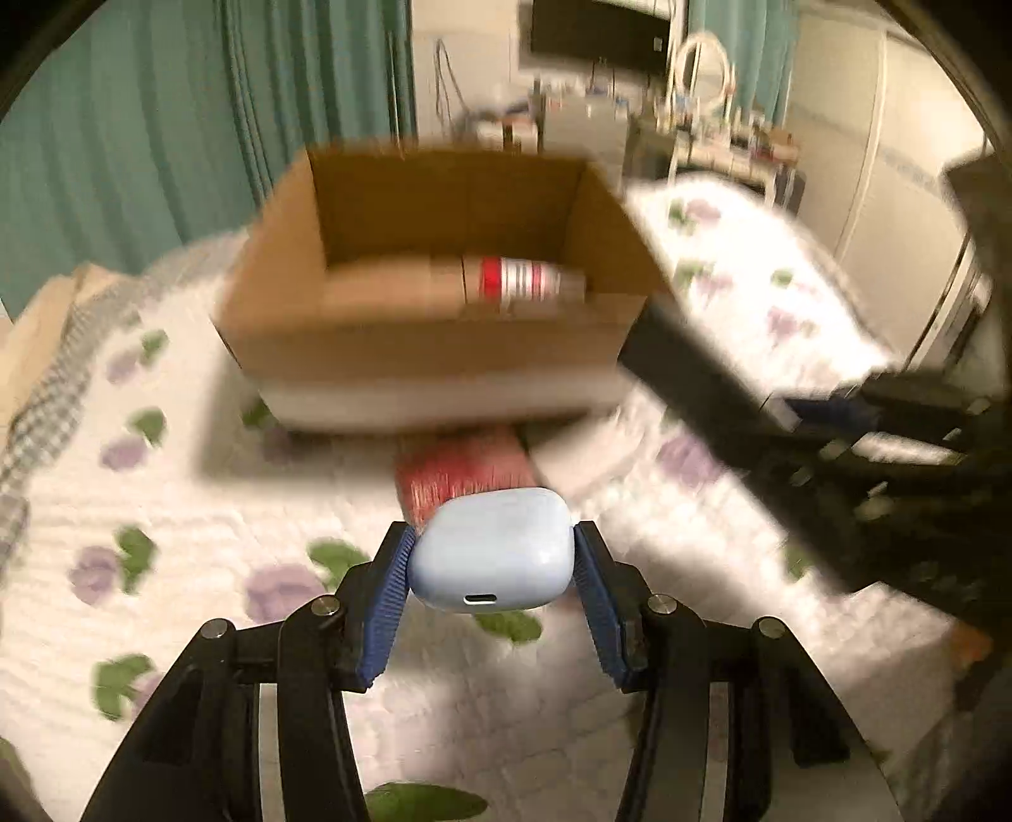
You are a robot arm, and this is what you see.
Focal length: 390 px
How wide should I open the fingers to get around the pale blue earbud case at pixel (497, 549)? 47 mm
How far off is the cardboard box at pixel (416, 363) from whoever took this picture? 165 mm
